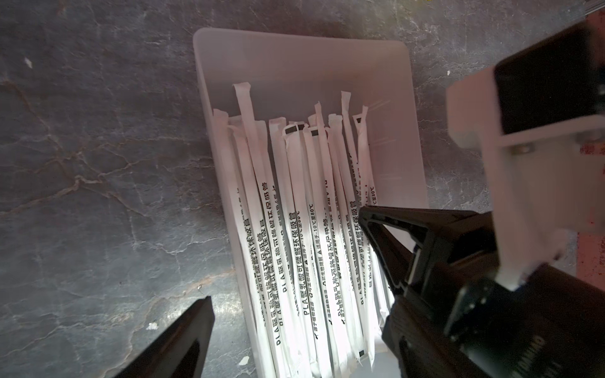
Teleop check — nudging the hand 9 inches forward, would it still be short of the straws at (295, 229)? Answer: No
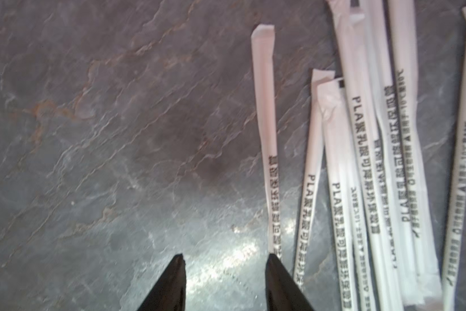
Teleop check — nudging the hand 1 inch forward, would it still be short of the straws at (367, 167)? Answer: Yes
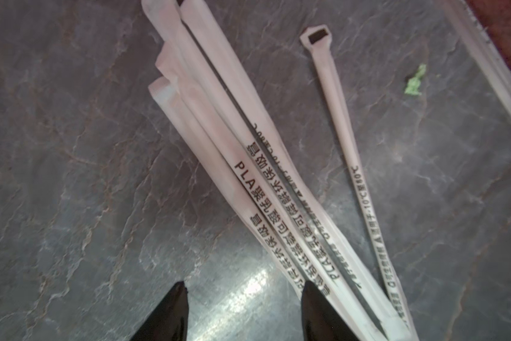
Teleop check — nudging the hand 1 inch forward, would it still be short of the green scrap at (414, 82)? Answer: Yes
